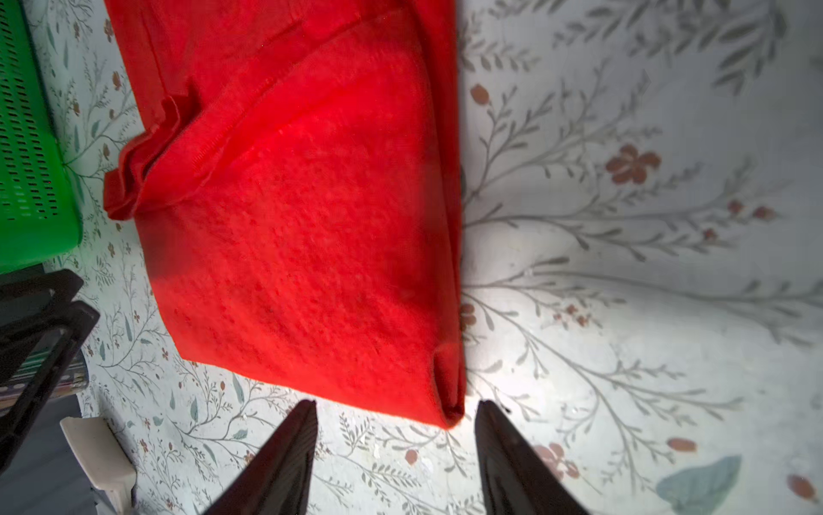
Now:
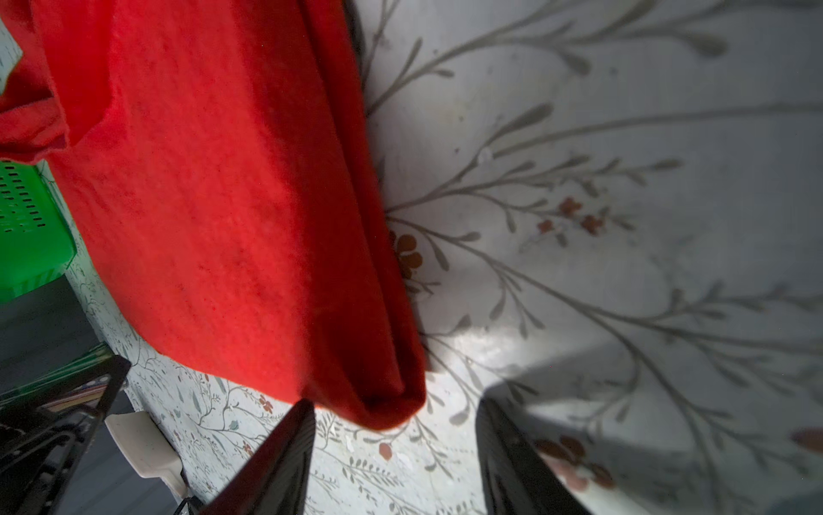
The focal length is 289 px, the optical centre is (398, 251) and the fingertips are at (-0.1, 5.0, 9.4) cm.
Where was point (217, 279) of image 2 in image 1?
[333, 313]
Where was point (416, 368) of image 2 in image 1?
[461, 391]
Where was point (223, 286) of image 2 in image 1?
[339, 318]
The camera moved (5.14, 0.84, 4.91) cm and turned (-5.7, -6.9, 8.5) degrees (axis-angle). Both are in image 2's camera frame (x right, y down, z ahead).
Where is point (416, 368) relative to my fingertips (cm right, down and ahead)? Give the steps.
In image 1: (461, 391)
Lens distortion: small
With the camera's turn undone = (461, 391) rotated by (5.7, 6.9, -8.5) degrees = (513, 348)
Parallax in x = 513 - 416 = 97 px
Pixels from centre = 513 - 398 = 115 px
Depth = (focal length · move right - pixels from centre · move ahead) / parallax = (289 · 5.14 - 115 · 4.91) / 97 = (1485.46 - 564.65) / 97 = 920.81 / 97 = 9.5 cm
Right of the camera ≈ 0.6 cm
Down from the camera ≈ 3.6 cm
Offset = (right, down, depth) - fingertips = (0.6, 3.6, 9.5) - (-0.1, 5.0, 9.4) = (0.7, -1.4, 0.1) cm
Is that point where the fingertips would close? maybe
